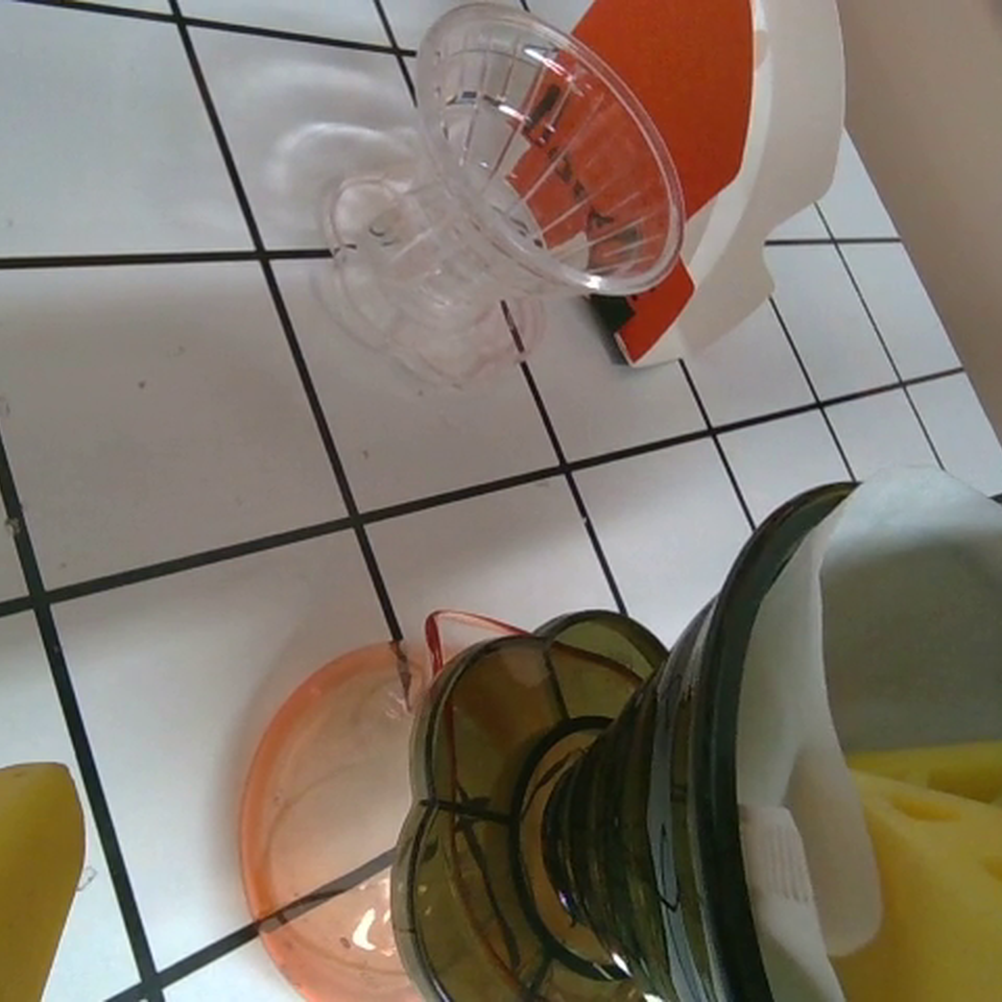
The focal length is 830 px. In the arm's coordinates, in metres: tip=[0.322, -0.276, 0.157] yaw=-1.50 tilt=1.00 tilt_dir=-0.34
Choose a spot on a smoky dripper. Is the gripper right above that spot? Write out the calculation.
Smoky dripper: pixel (593, 836)
Spot straight below the gripper: (127, 842)
Gap right in the picture ≈ 0.047 m
Gap up in the picture ≈ -0.001 m
Picture right, in the arm's axes = (cos(yaw), sin(yaw)) = (cos(-1.50), sin(-1.50)) = (0.071, -0.997)
Picture up, in the arm's axes = (-sin(yaw), cos(yaw)) = (0.997, 0.071)
Move = gap right · picture right + gap up · picture up = 0.047 · (0.071, -0.997) + (-0.001) · (0.997, 0.071) = (0.002, -0.047) m
Goal = tip + move = (0.322, -0.276) + (0.002, -0.047) = (0.324, -0.323) m
Length of the move = √(0.002² + (-0.047)²) = 0.047 m
Lined up (within 0.02 m)? 0.047 ≥ 0.02, so no
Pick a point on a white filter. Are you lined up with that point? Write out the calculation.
White filter: pixel (927, 606)
Spot straight below the gripper: (127, 842)
Gap right in the picture ≈ 0.087 m
Gap up in the picture ≈ 0.033 m
Picture right, in the arm's axes = (cos(yaw), sin(yaw)) = (cos(-1.50), sin(-1.50)) = (0.071, -0.997)
Picture up, in the arm's axes = (-sin(yaw), cos(yaw)) = (0.997, 0.071)
Move = gap right · picture right + gap up · picture up = 0.087 · (0.071, -0.997) + 0.033 · (0.997, 0.071) = (0.039, -0.084) m
Goal = tip + move = (0.322, -0.276) + (0.039, -0.084) = (0.361, -0.360) m
Length of the move = √(0.039² + (-0.084)²) = 0.093 m
Lined up (within 0.02 m)? 0.093 ≥ 0.02, so no
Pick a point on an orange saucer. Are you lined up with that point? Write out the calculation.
Orange saucer: pixel (312, 836)
Spot straight below the gripper: (127, 842)
Gap right in the picture ≈ 0.049 m
Gap up in the picture ≈ 0.003 m
Picture right, in the arm's axes = (cos(yaw), sin(yaw)) = (cos(-1.50), sin(-1.50)) = (0.071, -0.997)
Picture up, in the arm's axes = (-sin(yaw), cos(yaw)) = (0.997, 0.071)
Move = gap right · picture right + gap up · picture up = 0.049 · (0.071, -0.997) + 0.003 · (0.997, 0.071) = (0.006, -0.049) m
Goal = tip + move = (0.322, -0.276) + (0.006, -0.049) = (0.328, -0.325) m
Length of the move = √(0.006² + (-0.049)²) = 0.049 m
Lined up (within 0.02 m)? 0.049 ≥ 0.02, so no
